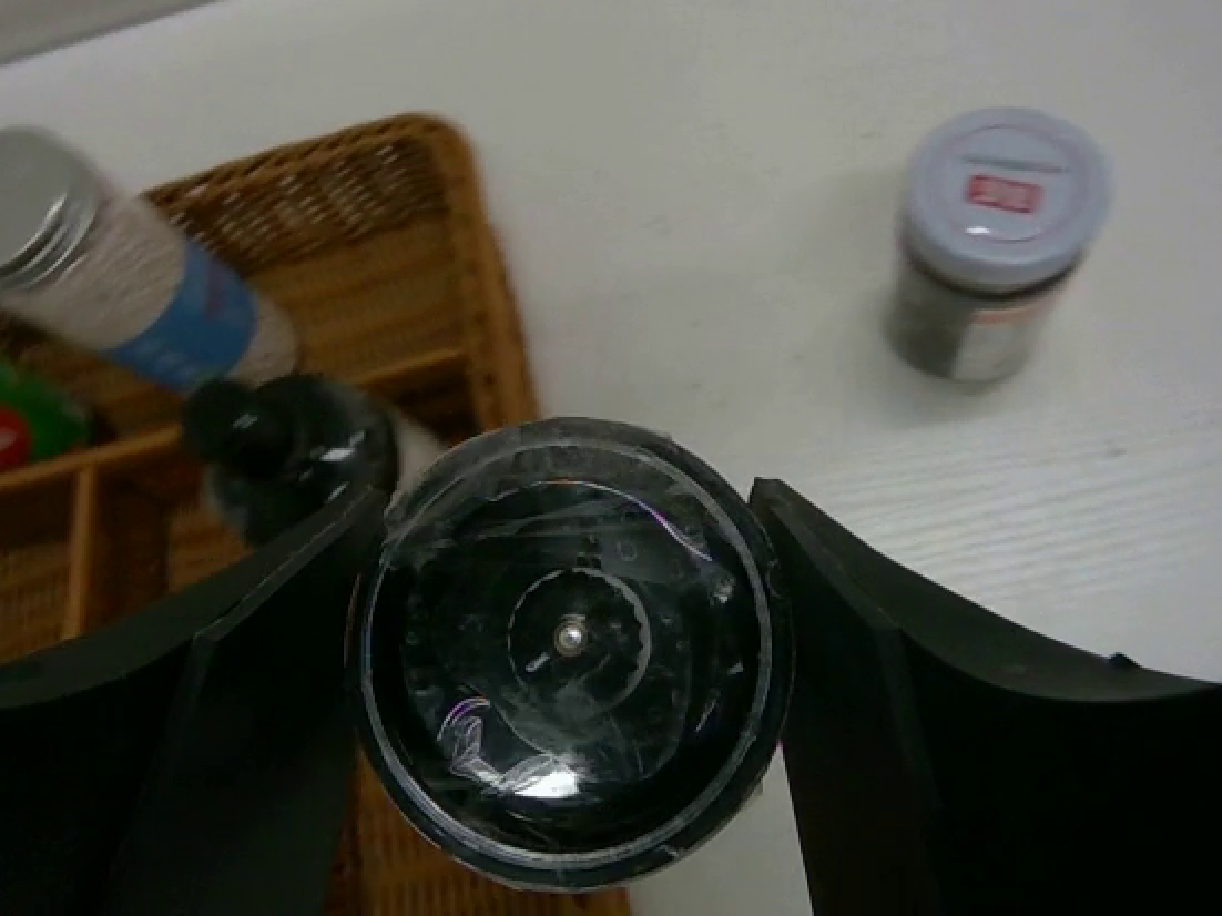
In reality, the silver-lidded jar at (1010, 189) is 2 inches wide.
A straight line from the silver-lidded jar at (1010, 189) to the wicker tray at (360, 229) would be 11 inches long.
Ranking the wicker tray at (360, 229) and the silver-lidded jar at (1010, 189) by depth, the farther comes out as the wicker tray.
